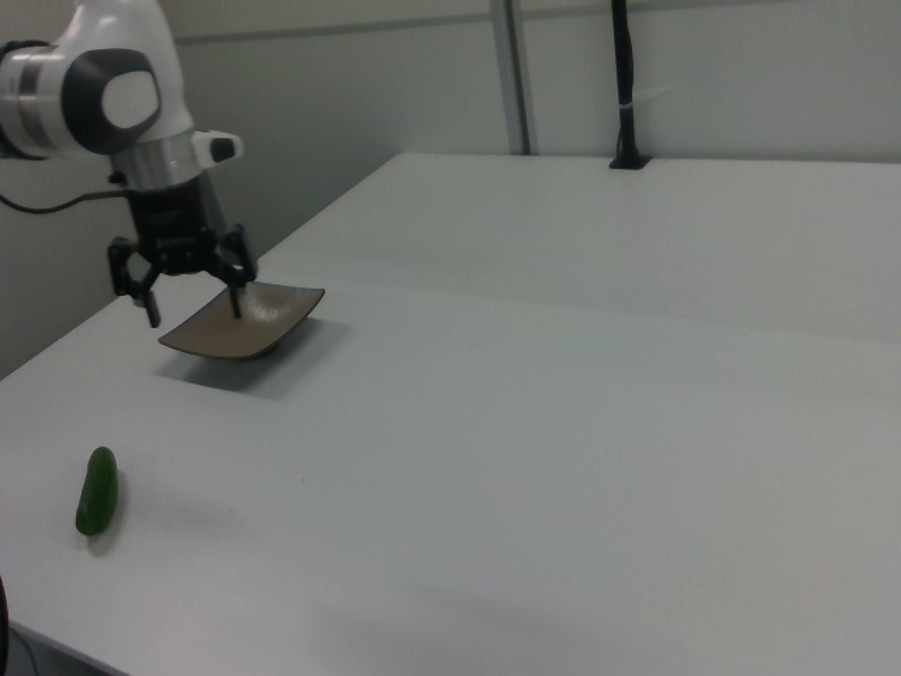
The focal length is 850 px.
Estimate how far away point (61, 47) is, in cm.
74.1
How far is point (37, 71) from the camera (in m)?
0.724
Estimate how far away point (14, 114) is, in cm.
73.1
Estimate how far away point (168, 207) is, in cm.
86.8
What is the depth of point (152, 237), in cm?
88.3
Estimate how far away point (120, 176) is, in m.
0.849
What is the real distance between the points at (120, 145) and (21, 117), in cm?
8.0
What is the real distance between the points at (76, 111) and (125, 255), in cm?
23.0
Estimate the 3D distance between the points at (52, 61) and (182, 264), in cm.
25.7
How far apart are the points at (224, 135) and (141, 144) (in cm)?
9.8
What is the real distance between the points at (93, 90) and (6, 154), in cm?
12.2
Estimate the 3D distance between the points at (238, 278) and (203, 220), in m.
0.076
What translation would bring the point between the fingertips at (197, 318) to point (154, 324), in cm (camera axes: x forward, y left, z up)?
-1.4, 4.5, -0.7
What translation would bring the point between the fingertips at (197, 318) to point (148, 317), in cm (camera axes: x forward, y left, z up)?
-1.9, 5.0, 0.1
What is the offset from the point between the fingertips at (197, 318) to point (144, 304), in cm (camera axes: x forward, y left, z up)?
-2.3, 5.3, 1.5
